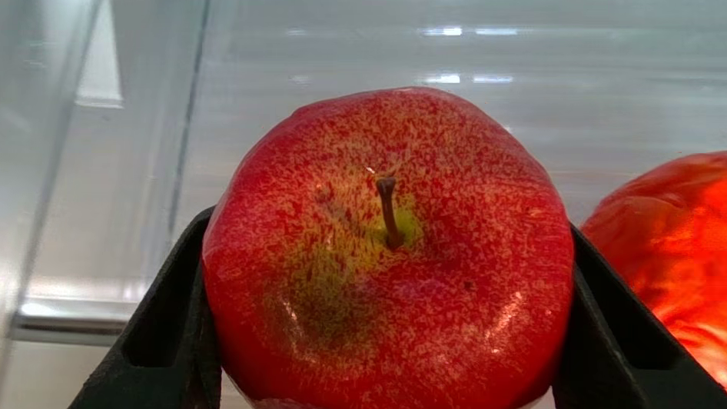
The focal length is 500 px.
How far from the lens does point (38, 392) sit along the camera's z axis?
0.207 metres

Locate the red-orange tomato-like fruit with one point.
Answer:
[713,278]

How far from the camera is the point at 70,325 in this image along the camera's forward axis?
22.0 cm

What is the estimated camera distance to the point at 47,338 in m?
0.217

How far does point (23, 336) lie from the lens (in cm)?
21.7

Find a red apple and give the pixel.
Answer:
(388,267)

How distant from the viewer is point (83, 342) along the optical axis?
21.7 centimetres

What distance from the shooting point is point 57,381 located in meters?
0.209
